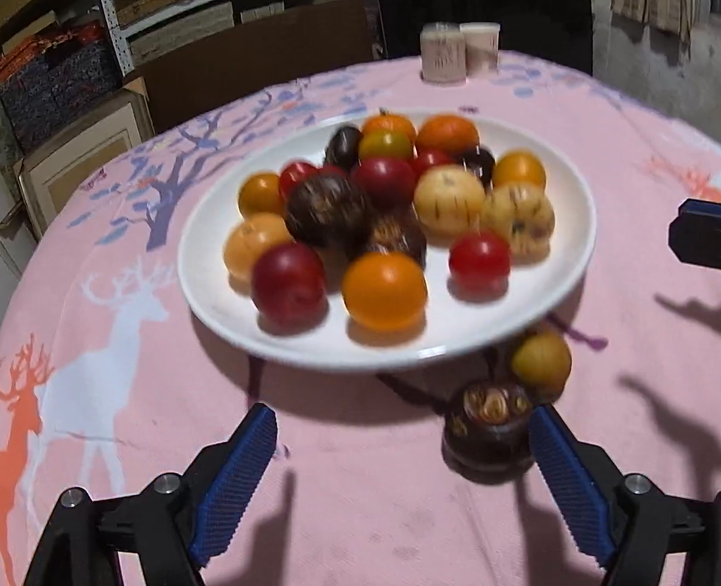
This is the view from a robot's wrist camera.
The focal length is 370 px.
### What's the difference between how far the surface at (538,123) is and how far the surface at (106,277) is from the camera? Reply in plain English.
My estimate is 0.078 m.

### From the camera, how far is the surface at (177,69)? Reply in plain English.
About 1.021 m from the camera.

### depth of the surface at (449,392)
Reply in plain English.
Close to 0.155 m.

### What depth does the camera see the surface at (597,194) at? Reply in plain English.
Around 0.236 m.

